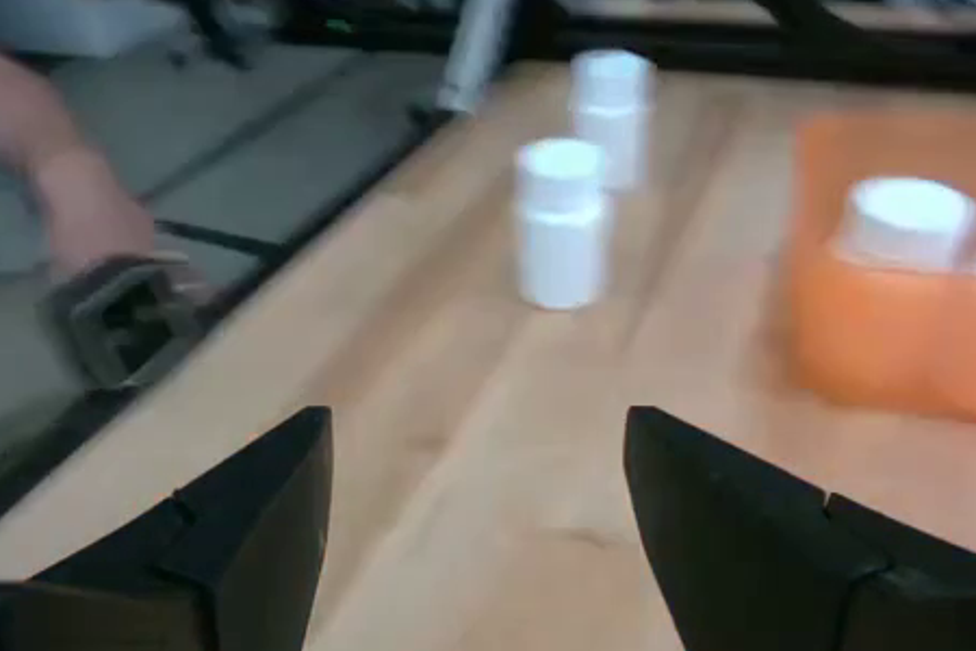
Q1. If the white cap at (912, 218) started tipping sideways toward the bottle at (558, 198), which side of the white cap at (912, 218), right or left as the camera sees it, would need a brace?
[A] left
[B] right
A1. [A] left

Q2. If the robot clears objects from right to left in the image, which does it pick first, the bottle at (558, 198) or the white cap at (912, 218)?
[A] the bottle
[B] the white cap
A2. [B] the white cap

